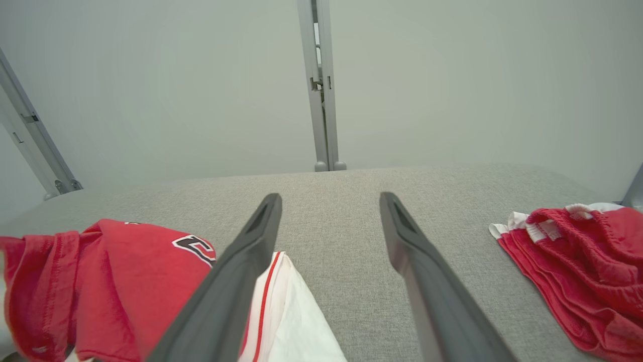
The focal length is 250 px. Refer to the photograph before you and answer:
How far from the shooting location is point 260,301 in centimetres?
21.9

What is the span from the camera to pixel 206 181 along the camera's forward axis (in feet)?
1.612

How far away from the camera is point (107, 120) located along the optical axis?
2.699 feet

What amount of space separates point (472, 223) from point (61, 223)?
0.619 m

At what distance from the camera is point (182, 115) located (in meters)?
0.798

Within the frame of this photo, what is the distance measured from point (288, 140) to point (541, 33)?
0.749 m

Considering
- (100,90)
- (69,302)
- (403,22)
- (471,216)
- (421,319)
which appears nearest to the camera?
(421,319)

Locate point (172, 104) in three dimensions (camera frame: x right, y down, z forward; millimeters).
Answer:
(-473, -243, 783)

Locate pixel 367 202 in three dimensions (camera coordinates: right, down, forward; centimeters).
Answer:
(6.8, 3.2, 35.8)

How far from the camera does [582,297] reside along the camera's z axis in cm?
19.0

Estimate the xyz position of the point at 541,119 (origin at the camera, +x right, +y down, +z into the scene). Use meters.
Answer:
(0.653, -0.180, 0.708)

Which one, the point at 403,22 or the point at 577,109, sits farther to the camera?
the point at 577,109

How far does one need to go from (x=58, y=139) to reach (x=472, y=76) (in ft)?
4.618

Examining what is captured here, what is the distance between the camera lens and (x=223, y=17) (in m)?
0.657

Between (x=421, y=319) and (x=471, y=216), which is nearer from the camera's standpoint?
(x=421, y=319)

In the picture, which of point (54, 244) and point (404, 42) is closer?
point (54, 244)

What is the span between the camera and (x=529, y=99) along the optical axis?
68.5 cm

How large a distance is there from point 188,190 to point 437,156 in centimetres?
71.2

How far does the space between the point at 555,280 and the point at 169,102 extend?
956 millimetres

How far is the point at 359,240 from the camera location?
28.8 cm

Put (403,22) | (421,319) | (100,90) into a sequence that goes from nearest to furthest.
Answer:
1. (421,319)
2. (403,22)
3. (100,90)

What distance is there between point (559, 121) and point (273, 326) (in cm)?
94.9

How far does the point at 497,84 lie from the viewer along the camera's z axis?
676 mm
